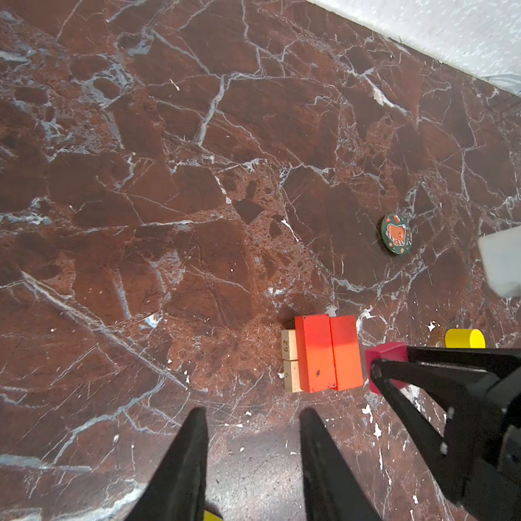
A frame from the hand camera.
Position of the green round badge w.r.t. the fingertips, camera axes x right, y up, z backward, in centimetres.
(16.8, 8.8, -26.3)

Compute the offset of the yellow cylinder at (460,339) from the fingertips (where they meet when closed) in the camera frame, x right, y up, z backward, in centimetres.
(24.8, -4.0, -26.1)

